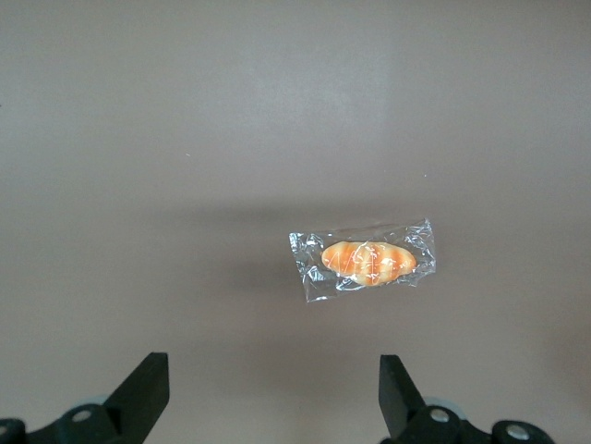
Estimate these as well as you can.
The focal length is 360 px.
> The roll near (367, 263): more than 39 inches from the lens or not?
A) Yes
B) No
B
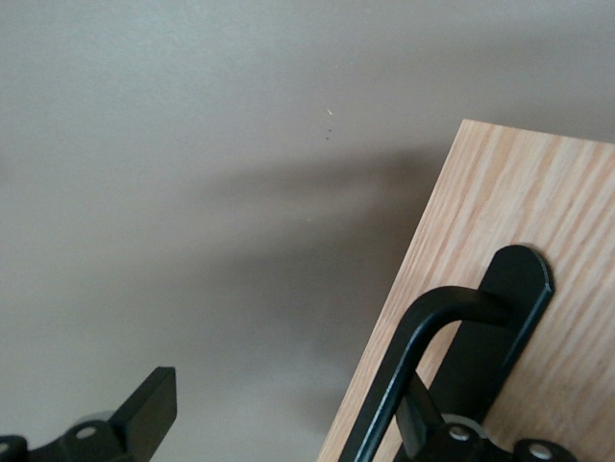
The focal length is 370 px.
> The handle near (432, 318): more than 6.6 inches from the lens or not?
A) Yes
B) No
B
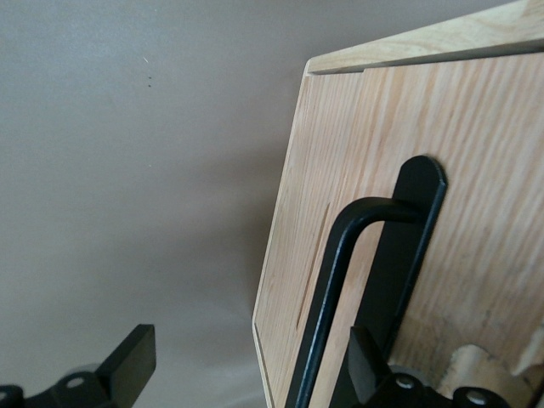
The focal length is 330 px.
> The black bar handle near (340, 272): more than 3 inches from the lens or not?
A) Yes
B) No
A
